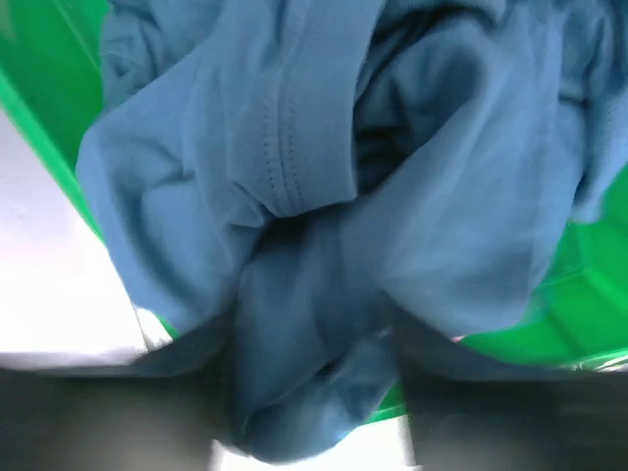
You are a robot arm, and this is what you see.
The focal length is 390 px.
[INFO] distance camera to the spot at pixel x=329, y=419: 10.9 cm
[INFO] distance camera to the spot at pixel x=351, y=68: 8.9 cm
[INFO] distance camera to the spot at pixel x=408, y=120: 11.3 cm
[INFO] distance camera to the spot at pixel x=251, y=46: 9.3 cm
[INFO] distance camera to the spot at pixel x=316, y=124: 9.4 cm
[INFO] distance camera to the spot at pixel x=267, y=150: 9.6 cm
